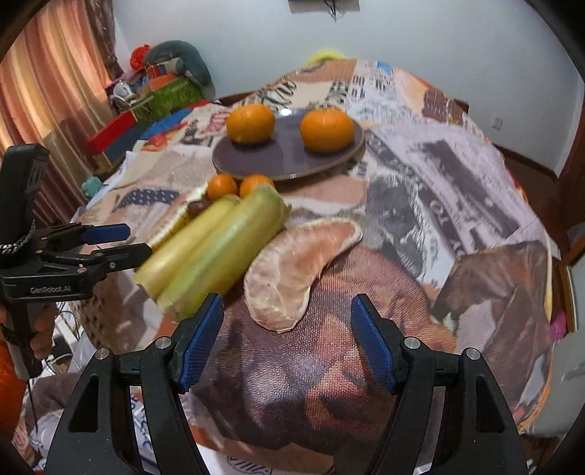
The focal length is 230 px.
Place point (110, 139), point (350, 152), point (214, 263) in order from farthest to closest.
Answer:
point (110, 139) → point (350, 152) → point (214, 263)

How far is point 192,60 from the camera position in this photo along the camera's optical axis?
3.660ft

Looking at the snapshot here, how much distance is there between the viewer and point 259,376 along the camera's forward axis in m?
0.111

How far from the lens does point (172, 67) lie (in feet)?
3.608

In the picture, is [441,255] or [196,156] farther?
[196,156]

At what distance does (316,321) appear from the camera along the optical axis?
13.0 cm

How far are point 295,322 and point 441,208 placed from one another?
0.167m

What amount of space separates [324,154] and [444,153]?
0.171 m

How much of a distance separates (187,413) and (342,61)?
30.78 inches

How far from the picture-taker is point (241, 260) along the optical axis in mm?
143

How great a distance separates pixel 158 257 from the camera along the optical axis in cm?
14.7

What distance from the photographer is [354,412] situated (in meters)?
0.089

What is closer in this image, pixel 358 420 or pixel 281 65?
pixel 358 420

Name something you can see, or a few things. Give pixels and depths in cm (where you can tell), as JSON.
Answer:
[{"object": "curtain", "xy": [55, 91]}, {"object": "dark purple plate", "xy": [285, 157], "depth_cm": 25.7}]

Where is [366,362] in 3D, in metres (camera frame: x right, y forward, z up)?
(0.044, 0.107, -0.066)

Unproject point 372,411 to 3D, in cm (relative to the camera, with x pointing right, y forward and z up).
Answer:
(4.5, 8.8, -8.8)

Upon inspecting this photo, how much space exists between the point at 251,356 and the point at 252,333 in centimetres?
1.5

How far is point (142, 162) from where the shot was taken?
382mm
